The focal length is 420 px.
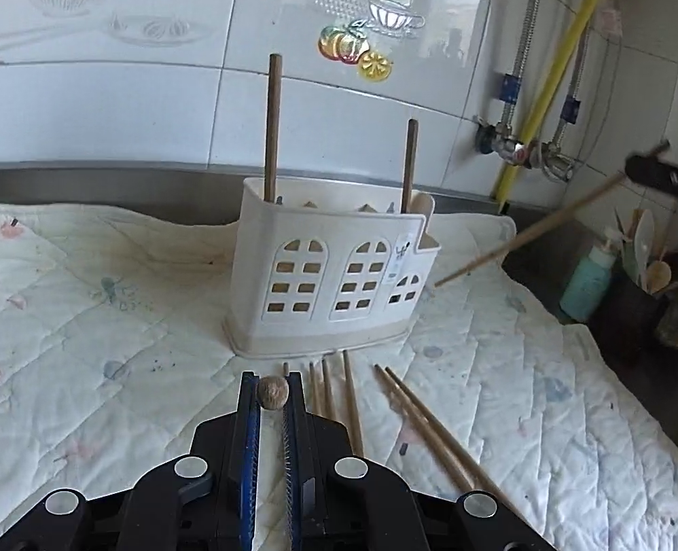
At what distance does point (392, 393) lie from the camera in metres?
0.363

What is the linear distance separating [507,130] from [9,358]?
2.099ft

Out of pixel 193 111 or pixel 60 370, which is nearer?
pixel 60 370

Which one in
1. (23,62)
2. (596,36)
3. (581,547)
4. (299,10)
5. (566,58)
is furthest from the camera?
(596,36)

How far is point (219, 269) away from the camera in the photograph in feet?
1.496

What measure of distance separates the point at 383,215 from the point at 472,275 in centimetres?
35.1

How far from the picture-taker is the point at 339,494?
70 millimetres

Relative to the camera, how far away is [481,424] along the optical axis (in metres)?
0.355

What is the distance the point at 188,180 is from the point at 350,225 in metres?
0.198

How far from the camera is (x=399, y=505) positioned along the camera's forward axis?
6.4 cm

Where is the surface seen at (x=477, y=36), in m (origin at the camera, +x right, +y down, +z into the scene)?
(0.201, -0.320, 0.482)

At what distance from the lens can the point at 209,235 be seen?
16.91 inches

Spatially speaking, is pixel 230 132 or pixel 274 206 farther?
pixel 230 132

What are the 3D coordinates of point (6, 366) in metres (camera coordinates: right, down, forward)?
(-0.261, 0.074, 0.250)

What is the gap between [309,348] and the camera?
0.376 m

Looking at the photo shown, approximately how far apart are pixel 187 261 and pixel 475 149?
1.427 ft

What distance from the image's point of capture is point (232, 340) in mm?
365

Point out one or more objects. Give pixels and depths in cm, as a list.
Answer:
- teal bottle (590, 274): 59.5 cm
- quilted cloth (65, 355): 28.5 cm
- white slotted utensil holder (325, 274): 34.0 cm
- yellow hose (558, 60): 49.2 cm
